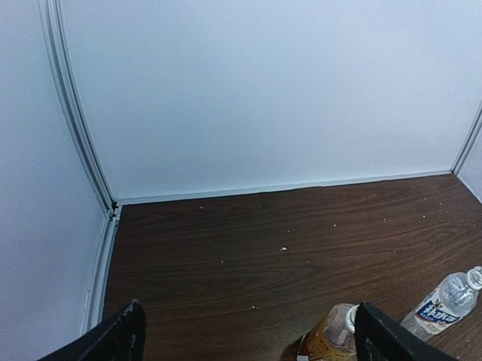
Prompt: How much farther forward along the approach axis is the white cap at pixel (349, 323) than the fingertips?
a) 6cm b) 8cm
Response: b)

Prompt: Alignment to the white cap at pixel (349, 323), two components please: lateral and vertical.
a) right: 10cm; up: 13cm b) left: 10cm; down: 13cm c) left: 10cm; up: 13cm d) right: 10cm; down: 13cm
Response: d)

